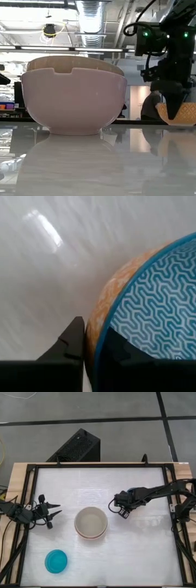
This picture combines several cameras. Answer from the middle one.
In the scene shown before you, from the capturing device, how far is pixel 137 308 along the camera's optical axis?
0.133 m

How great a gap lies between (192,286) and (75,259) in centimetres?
8.9

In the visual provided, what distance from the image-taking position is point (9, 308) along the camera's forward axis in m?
0.113

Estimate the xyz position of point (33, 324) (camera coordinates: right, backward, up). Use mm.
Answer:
(-45, -120, -21)

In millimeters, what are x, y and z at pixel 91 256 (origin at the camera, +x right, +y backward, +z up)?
(-5, -131, 28)

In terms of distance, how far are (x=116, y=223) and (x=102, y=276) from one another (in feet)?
0.134

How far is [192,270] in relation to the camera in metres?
0.139

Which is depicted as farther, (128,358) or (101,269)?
(101,269)

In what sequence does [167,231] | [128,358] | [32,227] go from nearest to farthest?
[128,358] → [32,227] → [167,231]

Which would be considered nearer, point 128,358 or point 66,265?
point 128,358

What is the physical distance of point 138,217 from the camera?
0.461ft

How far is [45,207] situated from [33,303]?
2.65 inches

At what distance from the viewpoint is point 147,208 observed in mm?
143

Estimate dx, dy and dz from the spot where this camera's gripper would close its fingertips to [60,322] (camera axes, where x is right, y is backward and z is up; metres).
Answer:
(-0.020, -0.018, -0.002)

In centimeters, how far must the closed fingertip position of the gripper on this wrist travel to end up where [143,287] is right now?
5.1

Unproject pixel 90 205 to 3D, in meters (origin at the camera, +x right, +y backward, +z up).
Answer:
(-0.006, -0.128, 0.064)

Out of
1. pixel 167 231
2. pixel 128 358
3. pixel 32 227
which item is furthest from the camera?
pixel 167 231

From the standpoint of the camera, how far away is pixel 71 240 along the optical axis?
0.126 metres

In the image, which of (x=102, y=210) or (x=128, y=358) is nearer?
(x=128, y=358)

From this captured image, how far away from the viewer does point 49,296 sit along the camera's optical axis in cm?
12.3

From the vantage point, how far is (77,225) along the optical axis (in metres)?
0.126

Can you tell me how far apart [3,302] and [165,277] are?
11.6cm

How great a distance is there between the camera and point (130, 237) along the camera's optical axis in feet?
0.457

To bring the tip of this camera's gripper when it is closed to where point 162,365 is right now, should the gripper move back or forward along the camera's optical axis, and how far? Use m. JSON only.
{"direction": "back", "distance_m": 0.072}

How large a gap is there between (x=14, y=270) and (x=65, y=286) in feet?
0.122

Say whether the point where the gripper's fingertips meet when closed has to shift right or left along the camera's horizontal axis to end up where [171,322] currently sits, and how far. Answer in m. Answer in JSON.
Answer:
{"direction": "right", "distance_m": 0.062}
